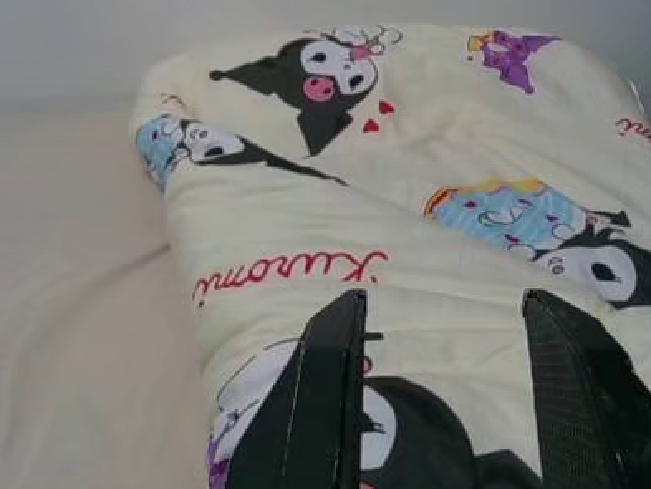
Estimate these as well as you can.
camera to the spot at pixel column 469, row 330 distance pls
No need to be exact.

~42 cm

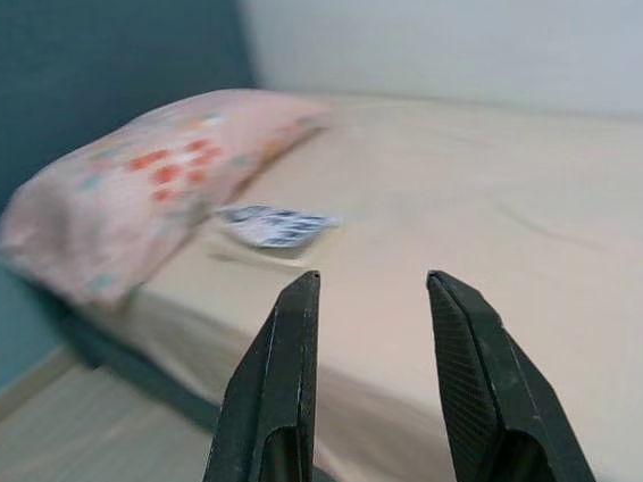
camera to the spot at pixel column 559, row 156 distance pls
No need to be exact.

~86 cm

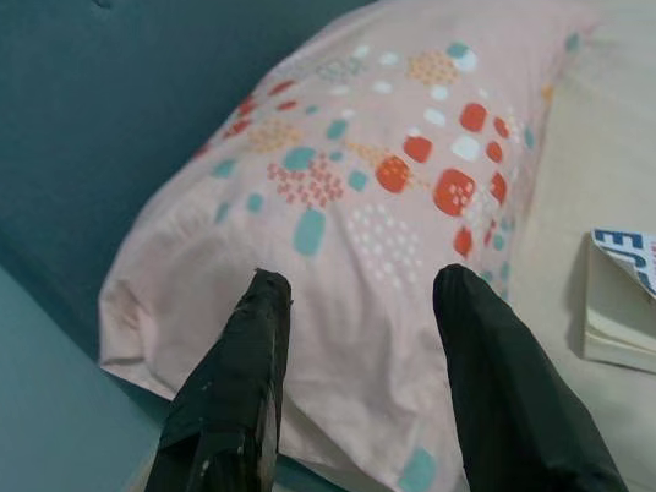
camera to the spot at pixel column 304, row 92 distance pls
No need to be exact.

~50 cm

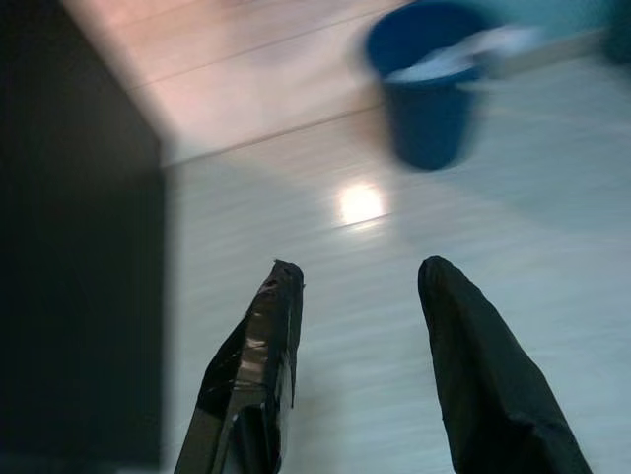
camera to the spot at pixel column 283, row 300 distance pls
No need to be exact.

~8 cm

